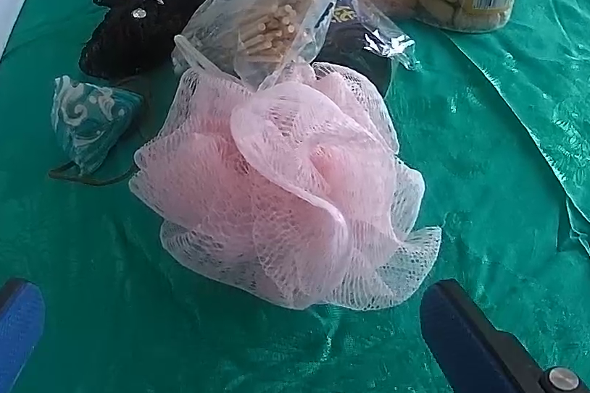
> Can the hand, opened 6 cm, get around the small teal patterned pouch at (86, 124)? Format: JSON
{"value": true}
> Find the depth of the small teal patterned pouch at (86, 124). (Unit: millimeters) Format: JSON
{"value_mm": 241}
